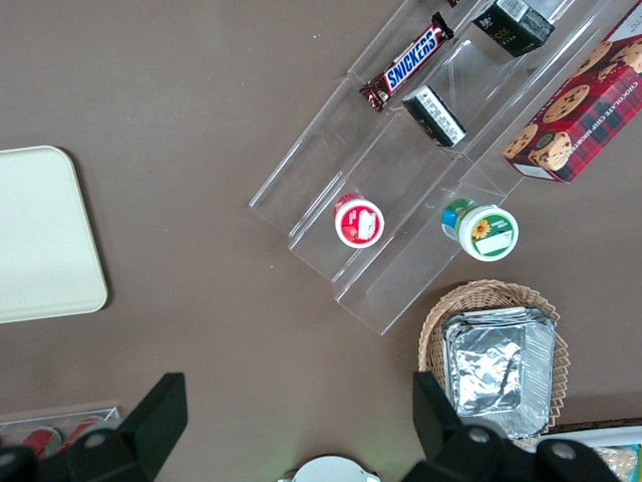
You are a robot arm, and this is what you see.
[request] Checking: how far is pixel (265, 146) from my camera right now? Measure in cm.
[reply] 57.9 centimeters.
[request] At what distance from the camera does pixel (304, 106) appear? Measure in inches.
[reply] 22.4 inches.
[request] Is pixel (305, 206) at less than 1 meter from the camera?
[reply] Yes.
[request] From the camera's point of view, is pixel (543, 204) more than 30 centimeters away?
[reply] Yes.
